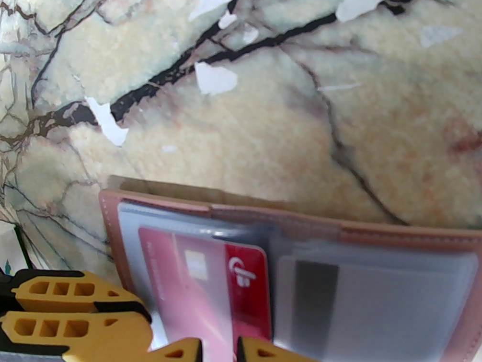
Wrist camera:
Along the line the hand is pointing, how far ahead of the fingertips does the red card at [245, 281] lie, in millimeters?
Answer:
17 mm
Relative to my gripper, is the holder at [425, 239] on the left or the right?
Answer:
Right
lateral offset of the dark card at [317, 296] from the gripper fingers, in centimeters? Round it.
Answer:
Right: 3 cm
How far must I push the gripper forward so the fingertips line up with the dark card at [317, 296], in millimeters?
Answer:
6 mm
